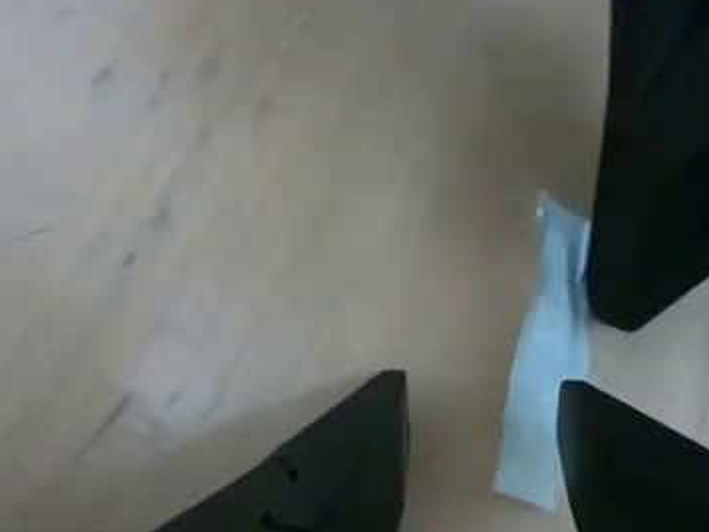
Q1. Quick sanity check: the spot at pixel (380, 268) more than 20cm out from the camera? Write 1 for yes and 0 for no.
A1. 0

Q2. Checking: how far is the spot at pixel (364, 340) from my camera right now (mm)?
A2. Roughly 104mm.

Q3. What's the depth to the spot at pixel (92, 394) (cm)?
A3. Its depth is about 8.5cm.

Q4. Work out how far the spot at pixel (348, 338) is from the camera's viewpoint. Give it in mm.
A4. That's 102mm.

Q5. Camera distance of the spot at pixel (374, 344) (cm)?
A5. Roughly 10.4cm.

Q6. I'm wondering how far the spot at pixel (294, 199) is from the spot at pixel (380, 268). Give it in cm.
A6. Just about 1.8cm.

